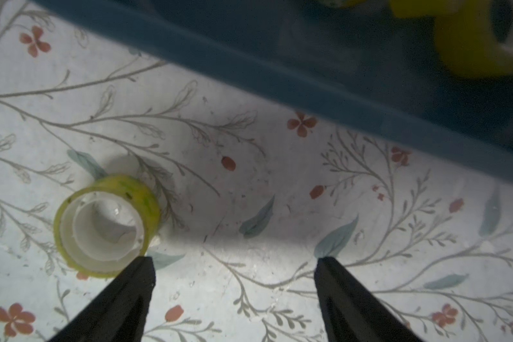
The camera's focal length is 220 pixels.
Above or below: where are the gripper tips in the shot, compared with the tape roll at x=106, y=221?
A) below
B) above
A
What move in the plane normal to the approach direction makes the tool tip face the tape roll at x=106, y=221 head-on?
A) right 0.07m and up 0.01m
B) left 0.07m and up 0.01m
B
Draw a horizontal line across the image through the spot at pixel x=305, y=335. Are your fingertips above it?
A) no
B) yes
B
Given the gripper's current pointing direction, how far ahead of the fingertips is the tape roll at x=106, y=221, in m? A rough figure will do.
0.02m
